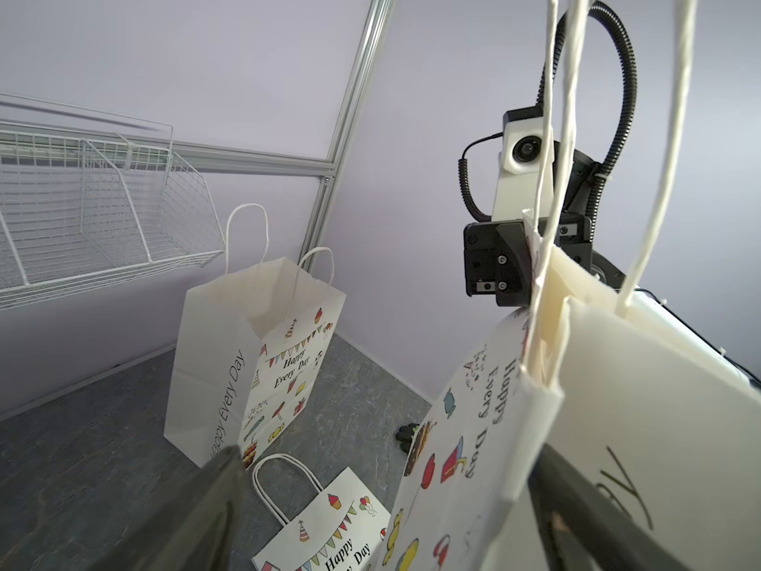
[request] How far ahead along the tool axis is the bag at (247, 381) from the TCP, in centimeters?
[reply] 25.9 cm along the approach axis.
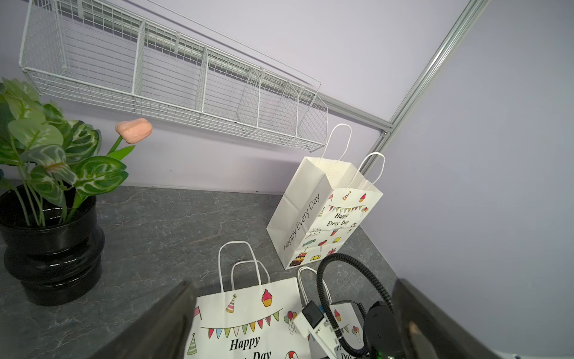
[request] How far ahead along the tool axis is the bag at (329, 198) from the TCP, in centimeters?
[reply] 33.7 cm along the approach axis.
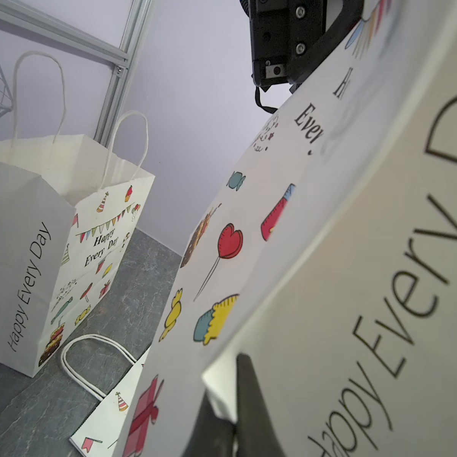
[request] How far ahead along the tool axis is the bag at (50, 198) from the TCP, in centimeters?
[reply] 20.7 cm along the approach axis.
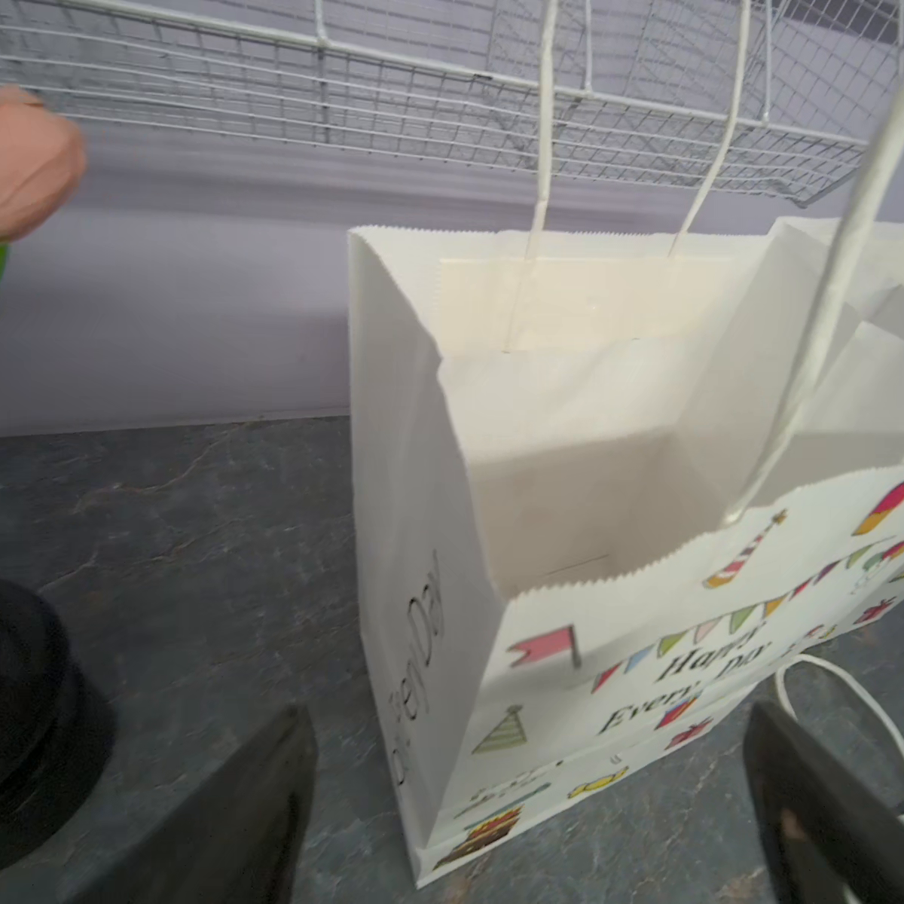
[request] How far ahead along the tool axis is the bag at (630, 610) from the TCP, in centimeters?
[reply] 2.8 cm along the approach axis.
